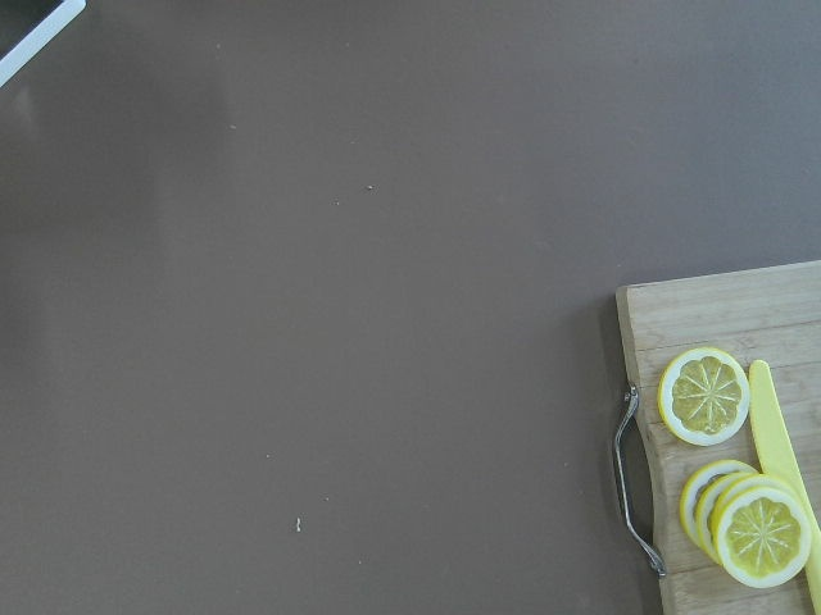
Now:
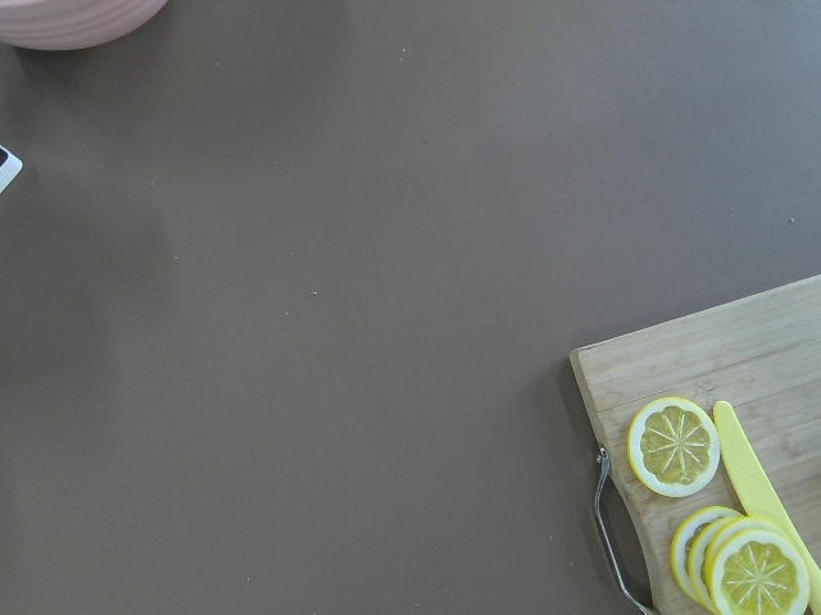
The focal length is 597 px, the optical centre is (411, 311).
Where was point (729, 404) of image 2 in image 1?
[766, 364]
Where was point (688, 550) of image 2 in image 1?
[699, 496]
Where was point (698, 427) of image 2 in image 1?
[732, 381]
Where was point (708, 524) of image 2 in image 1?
[723, 475]
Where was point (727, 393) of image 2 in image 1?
[767, 354]
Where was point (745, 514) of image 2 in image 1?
[761, 472]
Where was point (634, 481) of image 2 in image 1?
[659, 423]
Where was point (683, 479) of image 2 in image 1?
[707, 429]
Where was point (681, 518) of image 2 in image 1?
[698, 465]
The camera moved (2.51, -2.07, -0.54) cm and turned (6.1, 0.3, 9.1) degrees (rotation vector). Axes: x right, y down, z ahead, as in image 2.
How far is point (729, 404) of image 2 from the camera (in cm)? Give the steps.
In image 1: (766, 364)
Lens distortion: small
With the camera's turn undone = (766, 364) rotated by (-6.1, -0.3, -9.1) degrees = (774, 371)
Parallax in x = 774 − 729 = 45 px
Pixels from centre = 774 − 411 = 363 px
Depth = (focal length × move right − pixels from centre × move ahead) ÷ parallax = (597 × 2.51 − 363 × (-0.54)) ÷ 45 = (1498.47 − (-196.02)) ÷ 45 = 1694.49 ÷ 45 = 37.7 cm
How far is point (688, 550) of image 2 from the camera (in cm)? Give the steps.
In image 1: (699, 496)
Lens distortion: small
With the camera's turn undone = (699, 496) rotated by (-6.1, -0.3, -9.1) degrees = (737, 517)
Parallax in x = 737 − 688 = 49 px
Pixels from centre = 737 − 411 = 326 px
Depth = (focal length × move right − pixels from centre × move ahead) ÷ parallax = (597 × 2.51 − 326 × (-0.54)) ÷ 49 = (1498.47 − (-176.04)) ÷ 49 = 1674.51 ÷ 49 = 34.2 cm
